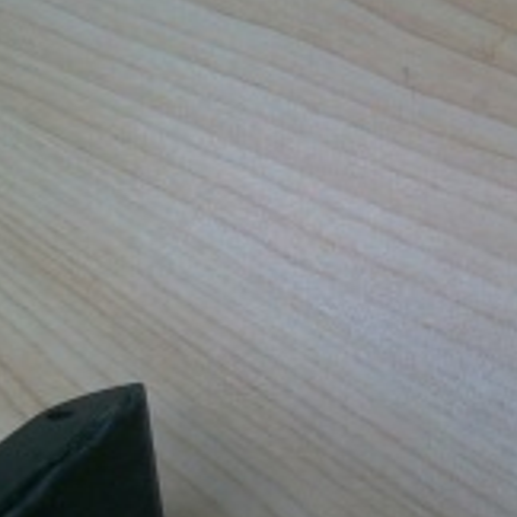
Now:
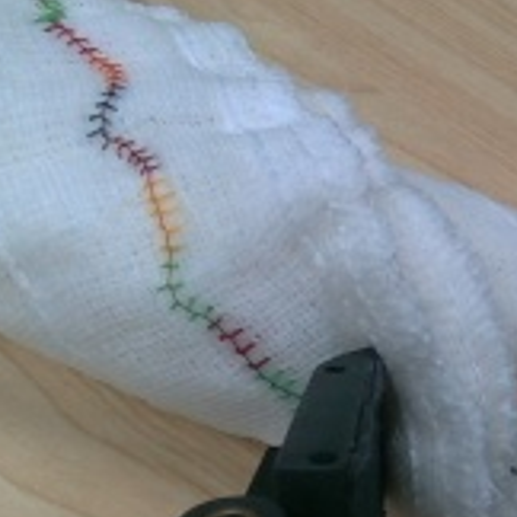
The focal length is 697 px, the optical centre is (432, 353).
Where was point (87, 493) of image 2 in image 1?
out of view
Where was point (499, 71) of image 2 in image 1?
out of view
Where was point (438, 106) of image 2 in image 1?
out of view
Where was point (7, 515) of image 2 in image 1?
out of view
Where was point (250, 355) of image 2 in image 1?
out of view
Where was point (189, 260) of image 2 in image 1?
out of view
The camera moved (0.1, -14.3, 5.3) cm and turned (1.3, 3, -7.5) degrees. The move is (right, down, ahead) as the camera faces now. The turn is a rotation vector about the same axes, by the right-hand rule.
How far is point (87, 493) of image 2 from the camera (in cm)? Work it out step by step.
In image 1: out of view, so can't triangulate
Depth: about 11.6 cm
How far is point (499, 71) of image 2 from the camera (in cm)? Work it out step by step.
In image 1: out of view, so can't triangulate
Depth: about 17.5 cm
